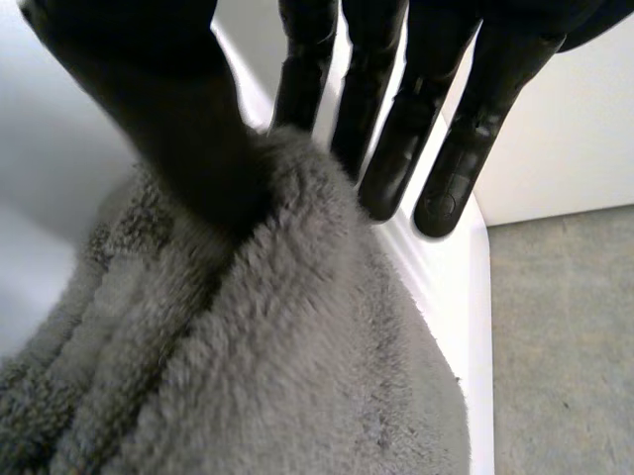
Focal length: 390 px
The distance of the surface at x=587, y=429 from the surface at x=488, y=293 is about 25.1 centimetres.
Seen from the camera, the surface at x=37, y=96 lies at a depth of 16.7 centimetres.
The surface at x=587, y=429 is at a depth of 53.7 centimetres.
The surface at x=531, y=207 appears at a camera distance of 75.2 centimetres.
